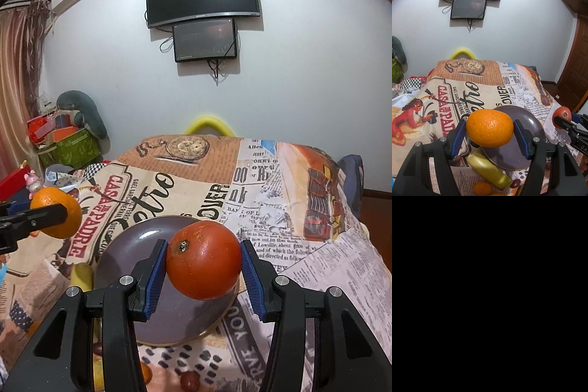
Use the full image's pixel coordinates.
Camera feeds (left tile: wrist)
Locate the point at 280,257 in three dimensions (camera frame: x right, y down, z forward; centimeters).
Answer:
(12.0, 8.7, 23.6)

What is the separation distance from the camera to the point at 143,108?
124.8 cm

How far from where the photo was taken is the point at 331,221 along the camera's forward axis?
278 millimetres

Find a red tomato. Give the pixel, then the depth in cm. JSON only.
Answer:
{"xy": [203, 259], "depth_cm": 9.3}

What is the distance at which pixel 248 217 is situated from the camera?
327 mm

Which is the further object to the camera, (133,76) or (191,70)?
(133,76)

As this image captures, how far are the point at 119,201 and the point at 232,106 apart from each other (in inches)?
40.40

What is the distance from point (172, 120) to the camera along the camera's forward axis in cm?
126.6

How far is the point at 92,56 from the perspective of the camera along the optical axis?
1.04 meters

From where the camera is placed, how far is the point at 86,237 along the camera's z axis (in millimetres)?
285

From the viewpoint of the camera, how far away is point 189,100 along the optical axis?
3.787 ft

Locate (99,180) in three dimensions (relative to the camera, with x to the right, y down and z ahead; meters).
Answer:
(-0.238, -0.039, 0.415)

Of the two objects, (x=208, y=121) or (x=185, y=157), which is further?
(x=208, y=121)

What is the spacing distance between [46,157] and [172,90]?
3.754 ft

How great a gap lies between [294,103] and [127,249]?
4.050 feet

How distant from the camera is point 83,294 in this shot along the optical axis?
0.07m

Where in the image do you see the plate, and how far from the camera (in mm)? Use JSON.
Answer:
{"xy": [124, 259], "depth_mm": 247}

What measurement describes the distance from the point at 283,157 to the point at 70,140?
1437mm

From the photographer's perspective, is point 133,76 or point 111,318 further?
point 133,76
